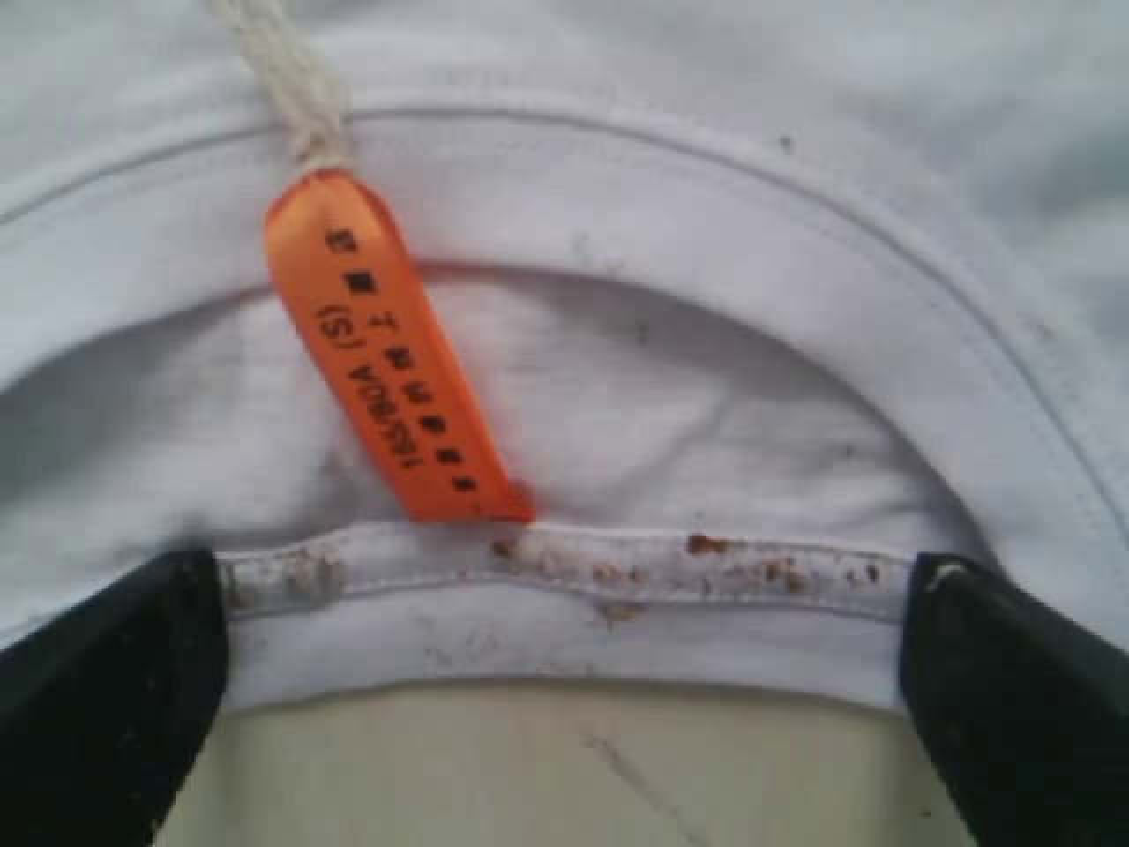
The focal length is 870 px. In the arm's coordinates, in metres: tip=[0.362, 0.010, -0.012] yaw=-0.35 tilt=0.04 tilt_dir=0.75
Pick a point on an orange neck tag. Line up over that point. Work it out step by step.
Orange neck tag: at (387, 355)
Going straight down, the gripper lands at: (572, 615)
Error right in the image ≈ -0.020 m
Error up in the image ≈ 0.041 m
Image right, in the arm's axes = (cos(yaw), sin(yaw)) = (cos(-0.35), sin(-0.35)) = (0.939, -0.343)
Image up, in the arm's axes = (-sin(yaw), cos(yaw)) = (0.343, 0.939)
Move = error right · image right + error up · image up = -0.020 · (0.939, -0.343) + 0.041 · (0.343, 0.939) = (-0.005, 0.045) m
Target = tip + move = (0.362, 0.010) + (-0.005, 0.045) = (0.357, 0.055) m
Distance to move = √((-0.005)² + 0.045²) = 0.045 m
Already lined up (within 0.02 m)? 0.045 ≥ 0.02, so no
